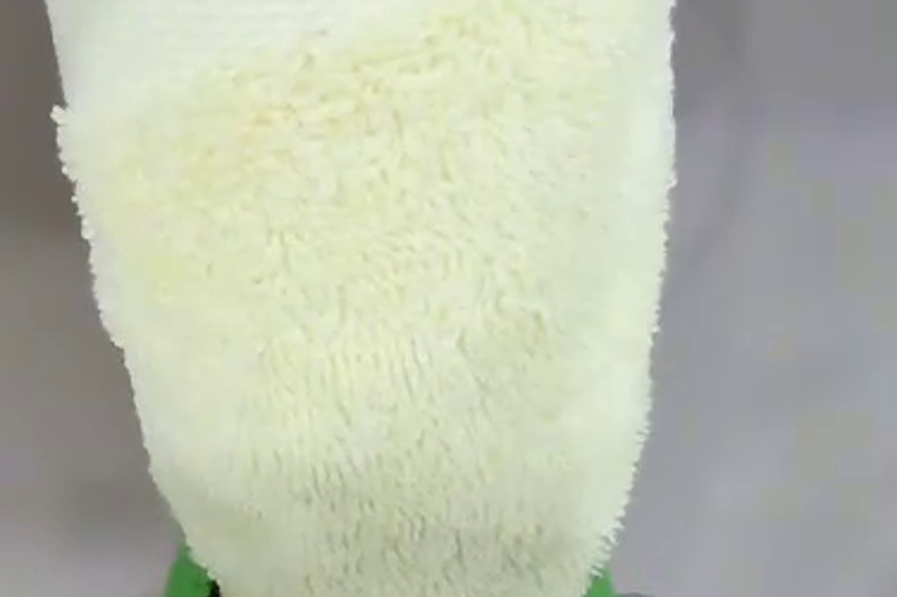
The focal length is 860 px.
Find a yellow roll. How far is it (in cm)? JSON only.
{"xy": [382, 321], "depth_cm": 9.6}
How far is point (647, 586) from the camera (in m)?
0.230
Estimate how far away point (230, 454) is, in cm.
10.4
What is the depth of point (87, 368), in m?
0.156
